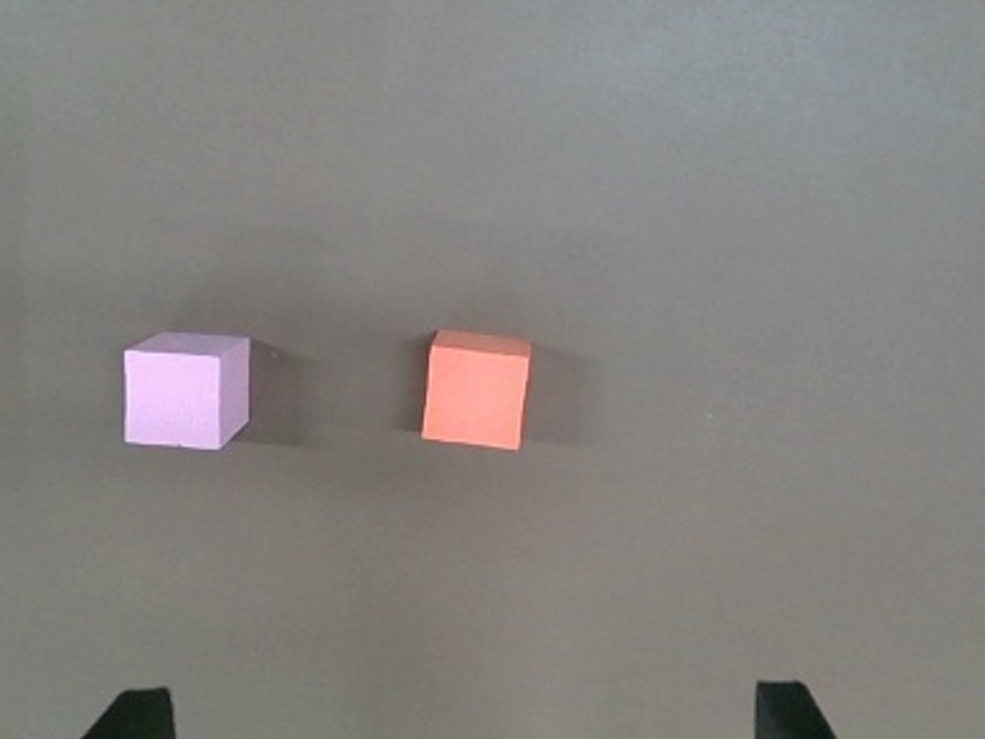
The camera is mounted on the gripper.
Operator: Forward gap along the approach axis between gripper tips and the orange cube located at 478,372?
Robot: 44.5 cm
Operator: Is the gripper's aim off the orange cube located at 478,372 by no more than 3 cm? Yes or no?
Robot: yes
